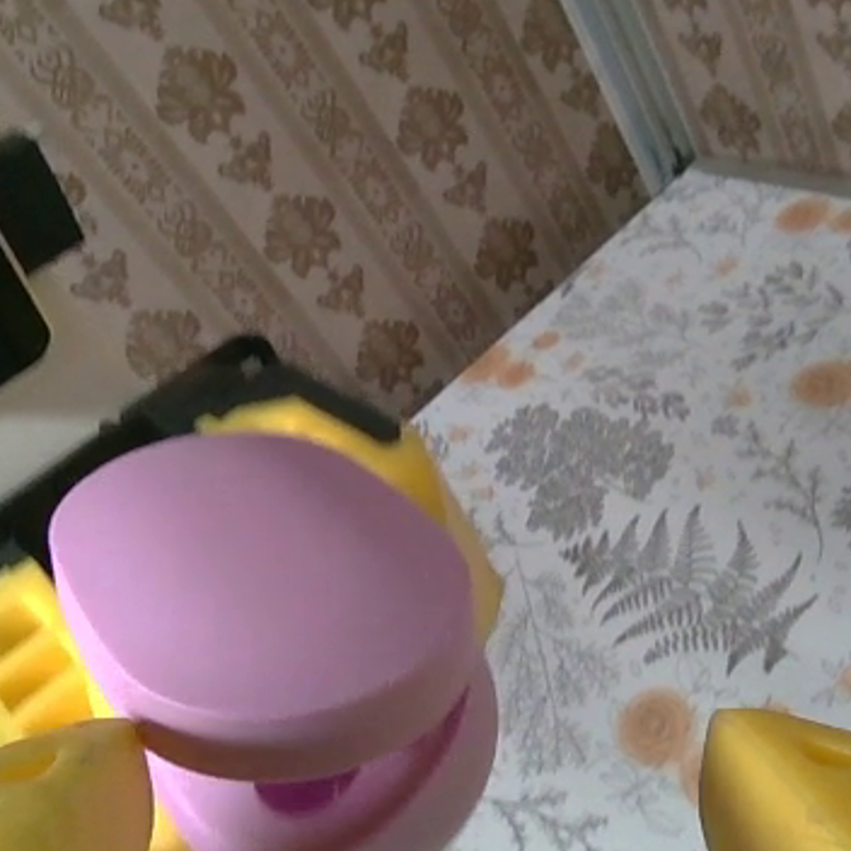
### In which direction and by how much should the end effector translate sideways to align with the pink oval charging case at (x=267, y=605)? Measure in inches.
My estimate is 0.6 inches left.

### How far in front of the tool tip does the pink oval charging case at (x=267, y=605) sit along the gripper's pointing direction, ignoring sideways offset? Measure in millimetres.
10 millimetres more.

